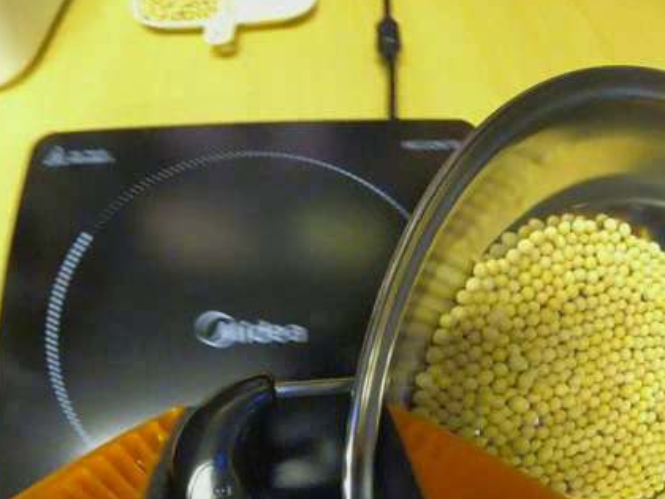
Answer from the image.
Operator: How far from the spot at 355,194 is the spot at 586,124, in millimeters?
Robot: 122 mm.
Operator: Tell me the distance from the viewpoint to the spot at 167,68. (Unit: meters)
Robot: 0.334 m.
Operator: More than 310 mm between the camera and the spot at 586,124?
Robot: No.
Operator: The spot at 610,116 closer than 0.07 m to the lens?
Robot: No.
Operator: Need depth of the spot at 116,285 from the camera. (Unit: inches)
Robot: 9.0 in.
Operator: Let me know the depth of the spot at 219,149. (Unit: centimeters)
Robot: 26.0 cm.
